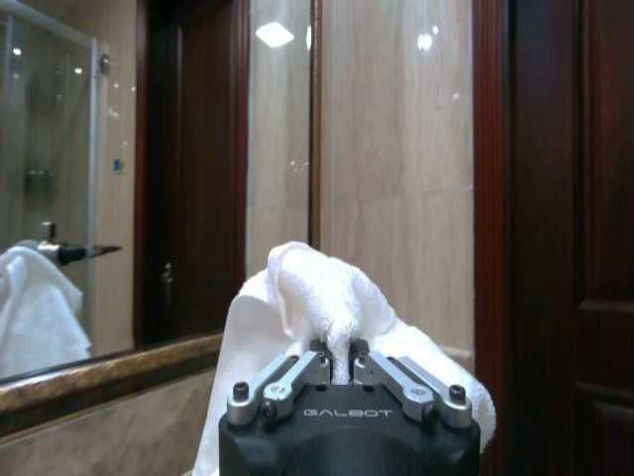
What depth would a depth sensor at the camera report for the towel at (317, 287)? A rough figure will do.
approximately 22 centimeters

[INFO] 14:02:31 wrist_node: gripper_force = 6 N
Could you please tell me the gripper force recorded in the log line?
The recorded gripper force is 6 N.

Camera distance of the spot at (406, 224)? A rough figure will do.
approximately 84 centimeters

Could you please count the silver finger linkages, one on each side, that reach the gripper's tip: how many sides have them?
There are two sides with silver linkages, the left and the right.

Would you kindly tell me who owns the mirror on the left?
I'm sorry, but I can't tell from the photo who owns the mirror.

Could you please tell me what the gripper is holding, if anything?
The gripper is holding a white cloth that looks like a towel.

Say whether the spot at (605, 235) is located less than 50 centimeters from the camera that shot this. (Y/N)
N

please estimate depth for the spot at (108, 393)
A rough figure will do.
approximately 46 centimeters

